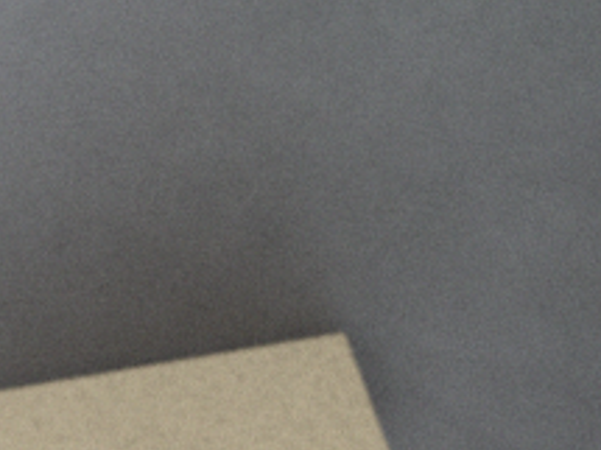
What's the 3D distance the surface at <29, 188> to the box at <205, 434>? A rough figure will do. ~5 centimeters
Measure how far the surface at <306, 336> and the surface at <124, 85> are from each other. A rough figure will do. ~6 centimeters
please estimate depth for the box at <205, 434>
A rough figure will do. ~16 centimeters
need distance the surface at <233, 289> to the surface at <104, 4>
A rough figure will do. ~6 centimeters
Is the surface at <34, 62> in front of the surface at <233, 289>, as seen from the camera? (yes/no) yes
